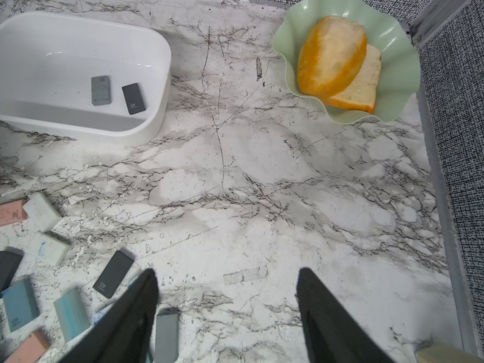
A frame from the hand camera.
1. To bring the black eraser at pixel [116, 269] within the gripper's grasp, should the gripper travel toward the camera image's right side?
no
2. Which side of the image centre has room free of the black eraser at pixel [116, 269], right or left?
right
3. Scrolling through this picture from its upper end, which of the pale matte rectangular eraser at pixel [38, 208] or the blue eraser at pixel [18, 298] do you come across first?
the pale matte rectangular eraser
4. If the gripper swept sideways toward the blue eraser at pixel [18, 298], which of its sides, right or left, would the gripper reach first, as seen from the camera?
right
